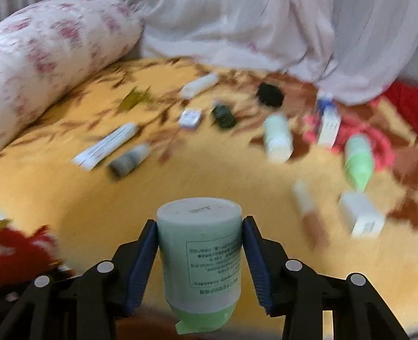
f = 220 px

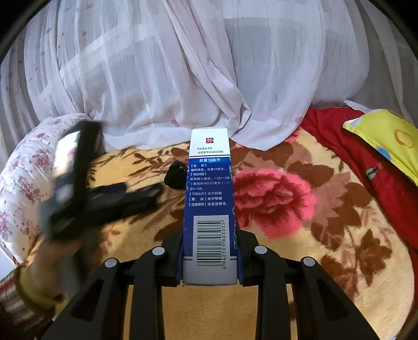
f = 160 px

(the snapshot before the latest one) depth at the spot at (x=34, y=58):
31 cm
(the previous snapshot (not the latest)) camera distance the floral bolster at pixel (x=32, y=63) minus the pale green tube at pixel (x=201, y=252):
20 cm
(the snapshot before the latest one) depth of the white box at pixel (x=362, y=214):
18 cm
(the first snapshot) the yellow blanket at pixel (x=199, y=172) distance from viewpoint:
26 cm
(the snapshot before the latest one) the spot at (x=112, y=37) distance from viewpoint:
52 cm
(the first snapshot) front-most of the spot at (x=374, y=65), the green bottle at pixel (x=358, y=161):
The green bottle at pixel (x=358, y=161)
